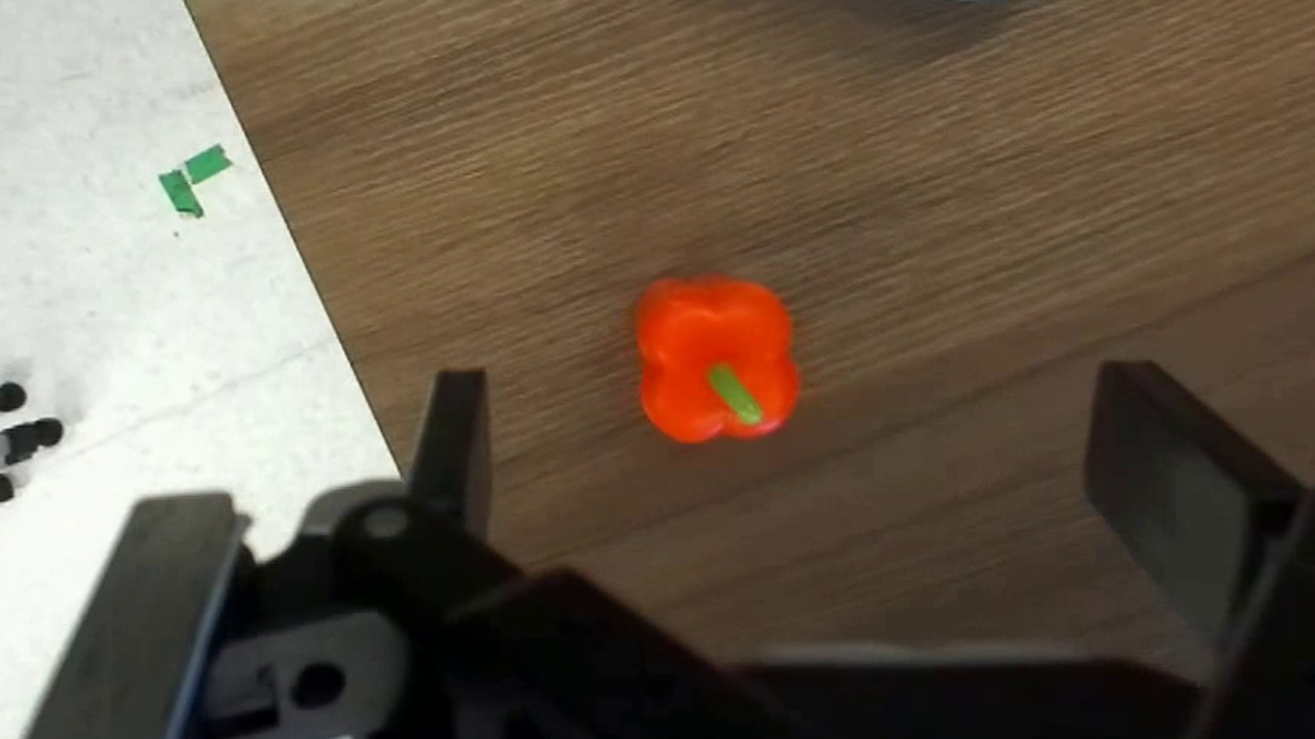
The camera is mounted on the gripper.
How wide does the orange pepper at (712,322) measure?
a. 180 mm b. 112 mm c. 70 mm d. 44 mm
d

